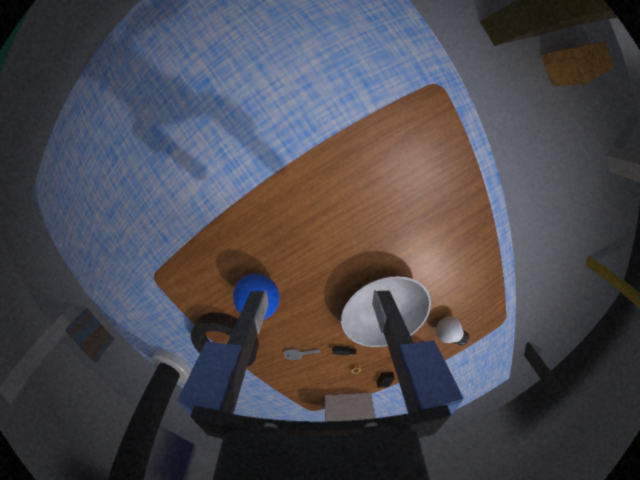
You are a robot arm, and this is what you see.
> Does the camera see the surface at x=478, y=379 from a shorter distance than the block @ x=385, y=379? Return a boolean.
False
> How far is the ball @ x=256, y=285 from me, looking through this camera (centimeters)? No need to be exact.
24
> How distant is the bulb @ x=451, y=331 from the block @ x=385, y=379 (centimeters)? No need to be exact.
16
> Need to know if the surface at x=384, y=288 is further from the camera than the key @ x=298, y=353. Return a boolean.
False
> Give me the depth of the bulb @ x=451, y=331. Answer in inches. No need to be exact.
11
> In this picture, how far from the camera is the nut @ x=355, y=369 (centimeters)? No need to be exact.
36
